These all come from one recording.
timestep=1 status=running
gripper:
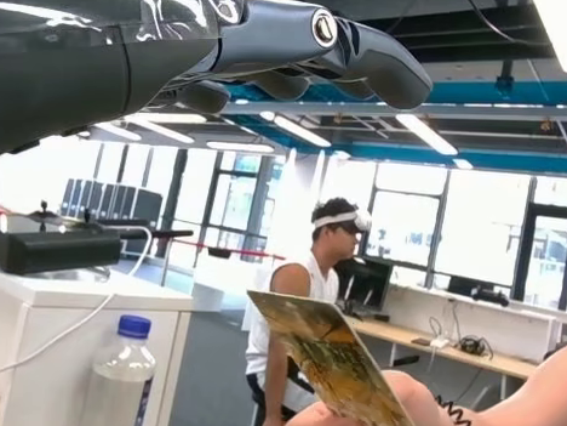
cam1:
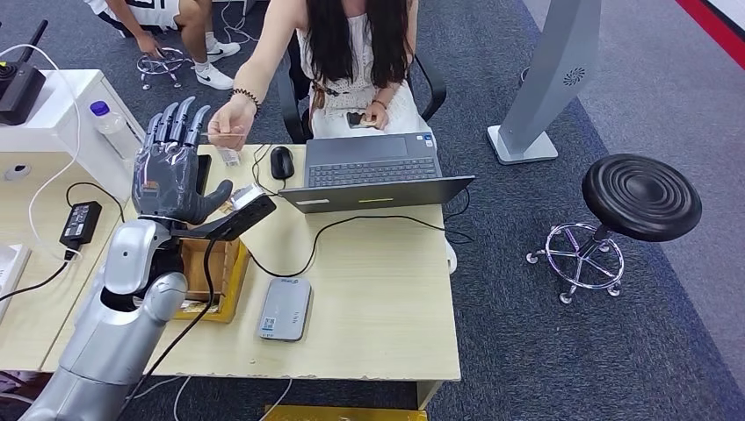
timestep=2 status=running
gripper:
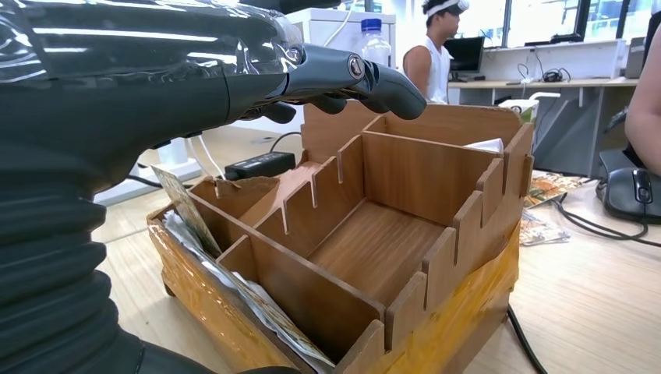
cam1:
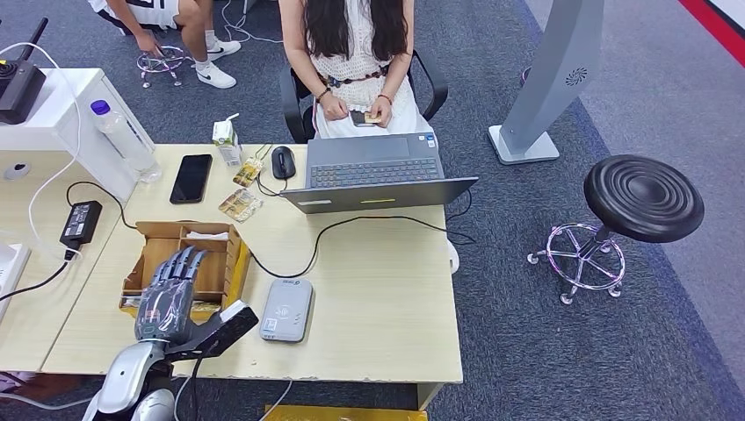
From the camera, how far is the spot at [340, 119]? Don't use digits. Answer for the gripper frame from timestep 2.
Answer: twenty-seven centimetres
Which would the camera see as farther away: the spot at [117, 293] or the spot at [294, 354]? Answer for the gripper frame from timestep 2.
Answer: the spot at [117, 293]
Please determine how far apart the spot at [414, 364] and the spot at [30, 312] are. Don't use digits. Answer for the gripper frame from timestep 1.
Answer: one hundred eighty-three centimetres
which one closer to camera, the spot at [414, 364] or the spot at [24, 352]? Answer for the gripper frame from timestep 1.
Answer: the spot at [24, 352]
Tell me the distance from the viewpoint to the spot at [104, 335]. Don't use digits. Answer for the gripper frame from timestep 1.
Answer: fifty centimetres
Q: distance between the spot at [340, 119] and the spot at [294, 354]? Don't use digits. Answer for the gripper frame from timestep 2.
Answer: nineteen centimetres
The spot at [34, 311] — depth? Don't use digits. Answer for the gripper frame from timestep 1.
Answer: forty-six centimetres
